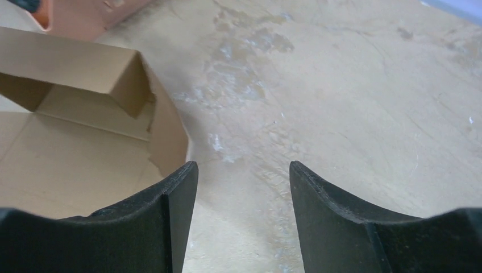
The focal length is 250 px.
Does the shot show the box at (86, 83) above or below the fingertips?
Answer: above
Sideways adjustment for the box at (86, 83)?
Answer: 13.0 cm left
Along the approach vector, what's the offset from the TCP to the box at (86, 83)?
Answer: approx. 8.0 cm
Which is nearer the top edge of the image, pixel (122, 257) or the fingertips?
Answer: the fingertips
